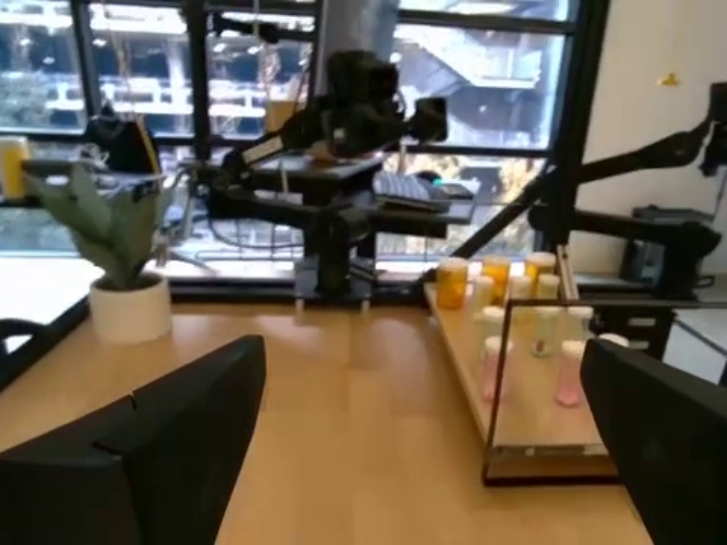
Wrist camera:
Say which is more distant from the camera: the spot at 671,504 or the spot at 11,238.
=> The spot at 11,238.
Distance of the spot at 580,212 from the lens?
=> About 89.7 cm.
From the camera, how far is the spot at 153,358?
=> About 62.9 cm.
